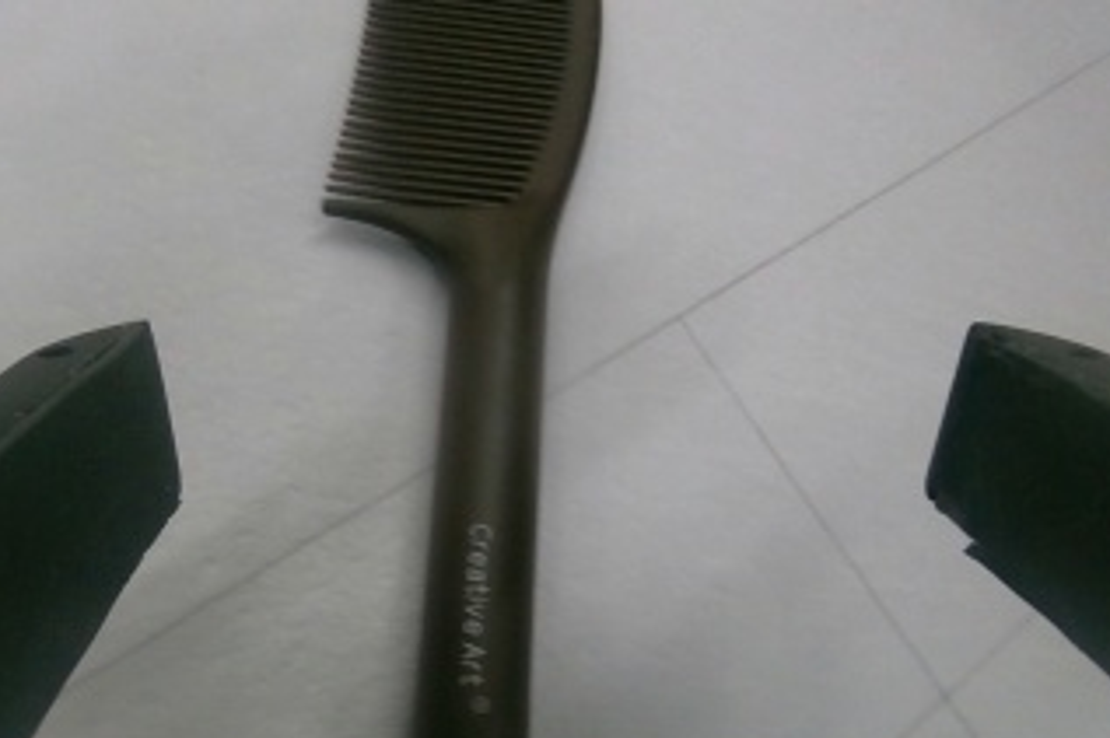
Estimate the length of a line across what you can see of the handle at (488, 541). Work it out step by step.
Physical span ≈ 1.7 cm
Edges: (431, 538), (532, 544)
Span in pixels = √((532 − 431)² + (544 − 538)²) = 101 px
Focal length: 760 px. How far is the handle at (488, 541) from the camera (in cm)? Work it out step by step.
Depth = focal length × physical span / span in pixels = 760 × 1.7 / 101 = 12.8 cm
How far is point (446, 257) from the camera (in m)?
0.146
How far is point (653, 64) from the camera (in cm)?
17.5
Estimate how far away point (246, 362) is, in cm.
14.2
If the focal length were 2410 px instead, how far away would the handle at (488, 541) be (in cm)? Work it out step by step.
Depth = focal length × physical span / span in pixels = 2410 × 1.7 / 101 = 40.6 cm
